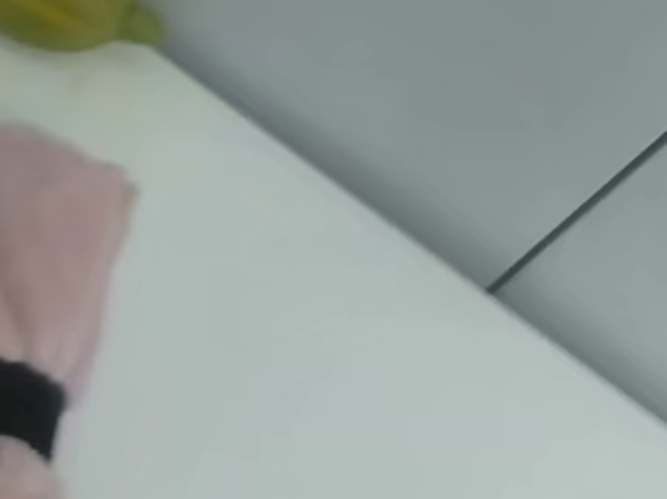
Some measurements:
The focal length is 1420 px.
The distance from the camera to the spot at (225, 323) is 21 inches.
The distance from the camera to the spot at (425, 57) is 22 inches.
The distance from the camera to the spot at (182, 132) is 23 inches.
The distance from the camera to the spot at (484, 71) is 21 inches.
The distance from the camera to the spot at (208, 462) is 20 inches.
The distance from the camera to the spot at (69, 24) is 22 inches.
